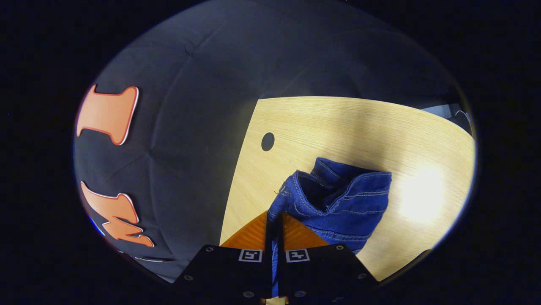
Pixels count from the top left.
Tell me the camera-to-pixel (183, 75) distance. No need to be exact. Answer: approximately 25 cm
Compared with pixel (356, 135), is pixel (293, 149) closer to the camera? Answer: no
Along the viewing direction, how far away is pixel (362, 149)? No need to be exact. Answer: approximately 19 cm
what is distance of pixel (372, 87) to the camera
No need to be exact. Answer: approximately 43 cm
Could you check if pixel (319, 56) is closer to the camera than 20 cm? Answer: no
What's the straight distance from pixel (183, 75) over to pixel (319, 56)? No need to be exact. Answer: approximately 47 cm
